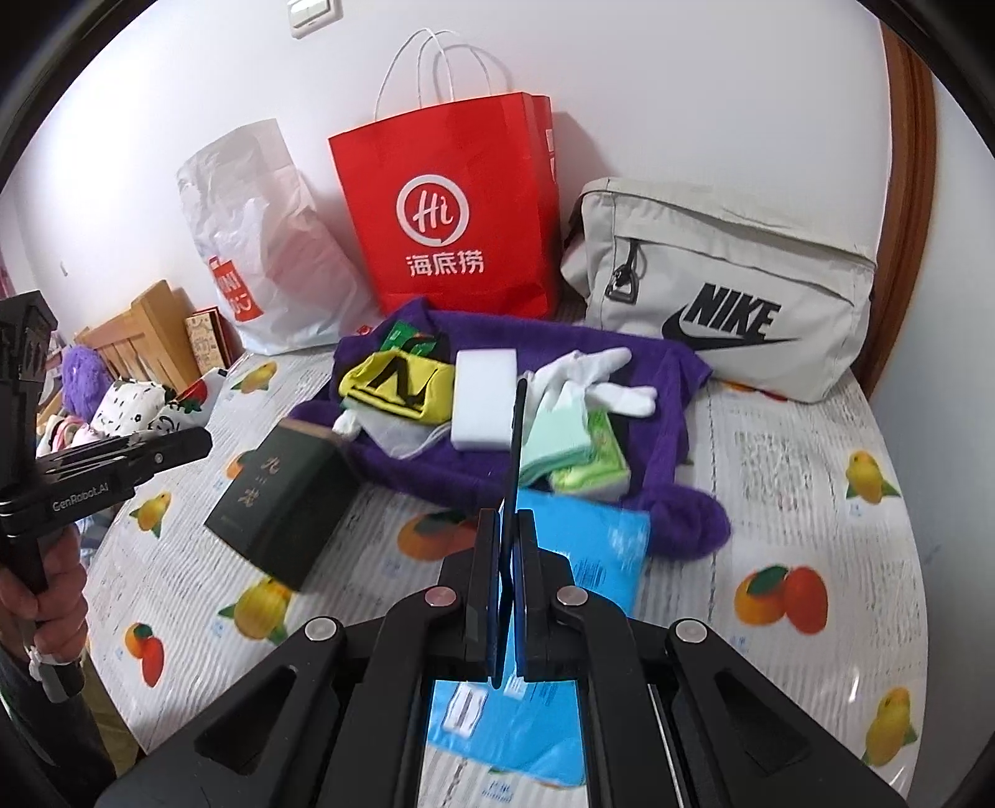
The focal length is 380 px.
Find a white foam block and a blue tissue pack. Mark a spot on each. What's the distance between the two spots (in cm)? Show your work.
White foam block: pixel (485, 374), depth ≈ 31.1 cm
Blue tissue pack: pixel (523, 728), depth ≈ 13.1 cm
Offset across the image ≈ 17.7 cm
Depth offset = 31.1 - 13.1 = 18.0 cm
Total distance = √(offset across the image² + depth offset²) = √(17.7² + 18.0²) = 25.2 cm
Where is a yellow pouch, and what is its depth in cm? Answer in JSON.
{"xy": [398, 383], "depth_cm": 34.8}
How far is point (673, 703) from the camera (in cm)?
5.4
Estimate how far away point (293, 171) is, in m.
0.341
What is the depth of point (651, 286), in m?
0.329
